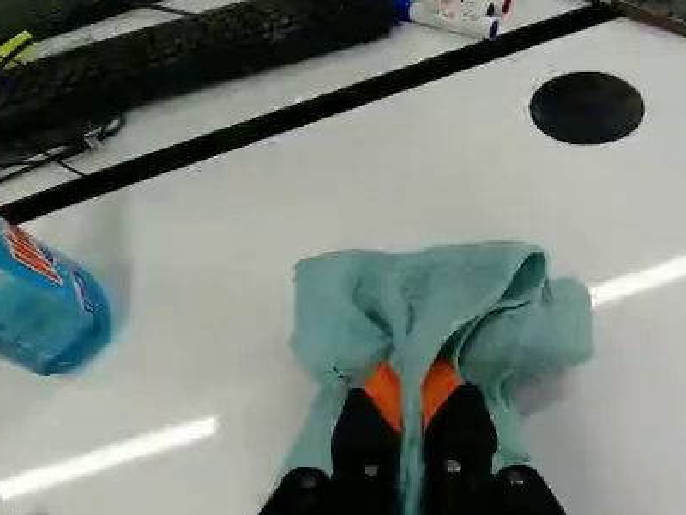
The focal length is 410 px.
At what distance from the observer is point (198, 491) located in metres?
0.241

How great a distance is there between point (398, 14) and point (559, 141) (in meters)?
0.231

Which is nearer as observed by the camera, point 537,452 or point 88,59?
point 537,452

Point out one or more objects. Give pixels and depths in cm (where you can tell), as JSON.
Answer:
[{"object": "black keyboard", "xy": [206, 57], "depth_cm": 44.9}, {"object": "green towel", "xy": [445, 290]}, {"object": "round black disc", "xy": [585, 109], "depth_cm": 32.7}]

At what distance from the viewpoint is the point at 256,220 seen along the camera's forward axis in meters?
0.353

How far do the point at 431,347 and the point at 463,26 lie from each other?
37.2cm

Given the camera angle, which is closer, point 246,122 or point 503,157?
point 503,157

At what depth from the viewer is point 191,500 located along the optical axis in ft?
0.784

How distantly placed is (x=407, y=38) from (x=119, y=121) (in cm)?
30.1

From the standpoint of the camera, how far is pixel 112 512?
0.248 meters

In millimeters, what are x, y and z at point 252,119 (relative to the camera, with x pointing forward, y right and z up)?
(423, -82, 129)

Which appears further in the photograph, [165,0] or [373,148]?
[165,0]

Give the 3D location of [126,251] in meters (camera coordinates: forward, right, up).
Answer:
(0.371, -0.176, 0.003)

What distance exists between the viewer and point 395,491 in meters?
0.118

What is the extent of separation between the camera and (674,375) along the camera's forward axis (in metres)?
0.200

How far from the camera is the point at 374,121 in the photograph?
38.5 cm

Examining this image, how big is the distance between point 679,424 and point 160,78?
51.9 centimetres

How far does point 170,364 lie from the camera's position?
296 millimetres
